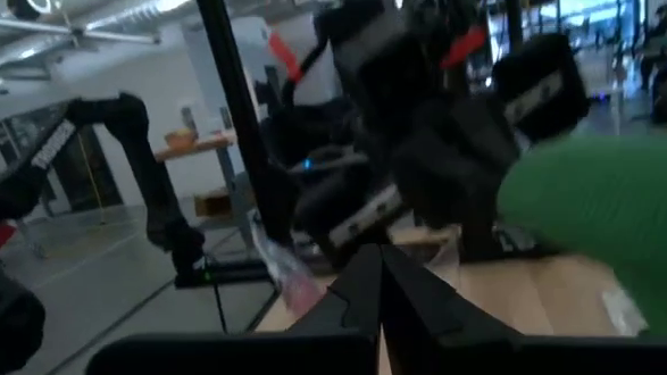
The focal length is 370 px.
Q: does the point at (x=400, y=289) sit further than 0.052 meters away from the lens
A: yes
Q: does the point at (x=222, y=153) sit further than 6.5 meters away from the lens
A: no
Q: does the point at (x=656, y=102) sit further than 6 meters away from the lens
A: no
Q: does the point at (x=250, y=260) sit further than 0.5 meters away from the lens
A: yes
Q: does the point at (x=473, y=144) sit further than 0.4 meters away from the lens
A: no
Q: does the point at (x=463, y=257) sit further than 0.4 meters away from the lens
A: yes
